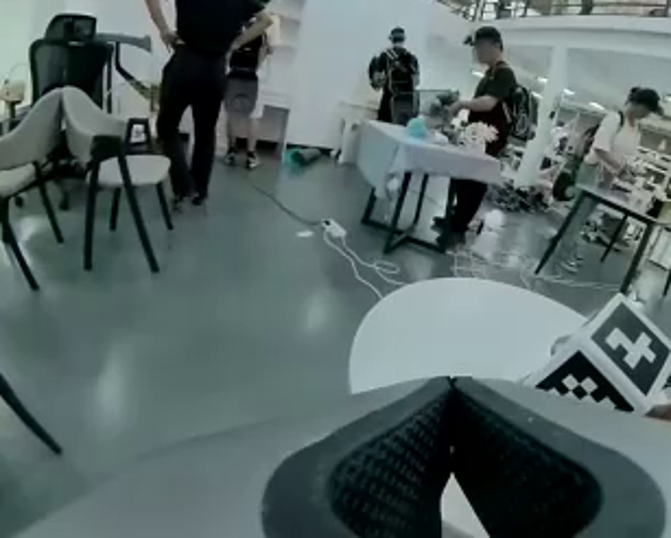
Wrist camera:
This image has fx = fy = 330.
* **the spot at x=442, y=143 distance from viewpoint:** 1.9 m
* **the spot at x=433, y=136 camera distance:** 1.9 m
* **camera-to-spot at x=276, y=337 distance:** 1.5 m
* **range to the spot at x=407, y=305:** 0.6 m
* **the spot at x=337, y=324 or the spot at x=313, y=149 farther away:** the spot at x=313, y=149
